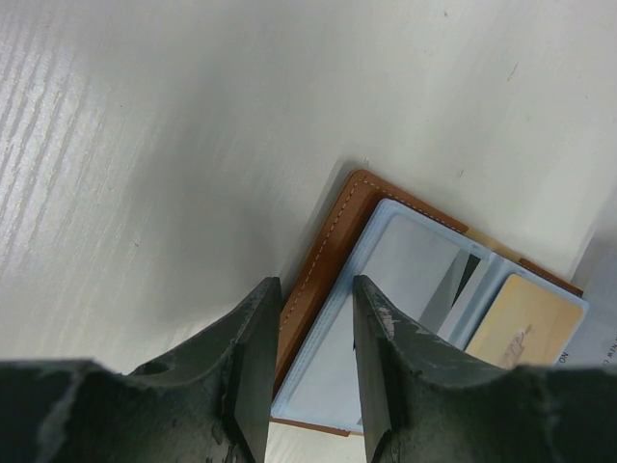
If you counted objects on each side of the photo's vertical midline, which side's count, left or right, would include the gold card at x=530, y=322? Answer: Right
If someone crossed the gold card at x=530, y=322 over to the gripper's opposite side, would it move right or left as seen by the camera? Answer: Left
